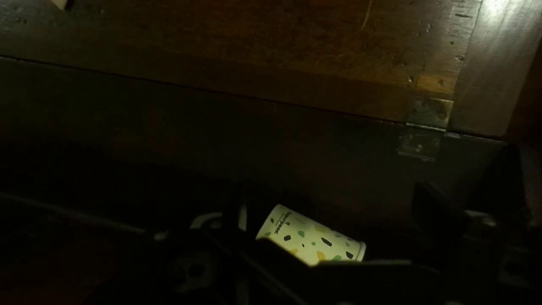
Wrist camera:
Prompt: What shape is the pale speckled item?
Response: It's roughly cylindrical, like a cup or a small can.

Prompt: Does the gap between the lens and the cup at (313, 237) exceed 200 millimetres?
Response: yes

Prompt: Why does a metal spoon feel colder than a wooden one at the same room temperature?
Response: Metal conducts heat away from your hand faster than wood does.

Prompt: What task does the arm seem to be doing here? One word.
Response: Grasping

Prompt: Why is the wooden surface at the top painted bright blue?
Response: It isn't blue, it's brown.

